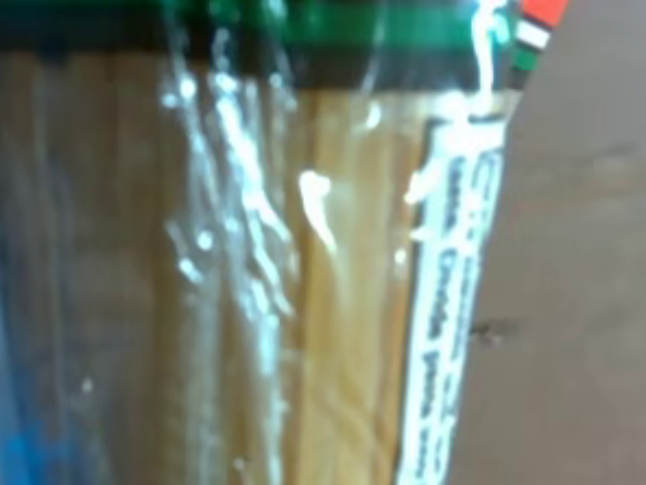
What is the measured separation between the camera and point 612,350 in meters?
0.209

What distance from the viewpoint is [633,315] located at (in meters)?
0.204

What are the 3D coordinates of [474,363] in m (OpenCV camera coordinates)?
(0.042, 0.035, 0.208)

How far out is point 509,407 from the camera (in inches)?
8.47

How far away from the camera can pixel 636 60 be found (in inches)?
6.94

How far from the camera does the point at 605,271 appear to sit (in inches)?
7.81

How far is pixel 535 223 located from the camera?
19.2 centimetres

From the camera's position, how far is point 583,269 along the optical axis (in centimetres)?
19.8

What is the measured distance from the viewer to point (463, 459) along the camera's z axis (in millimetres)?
222

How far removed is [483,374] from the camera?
0.688 ft
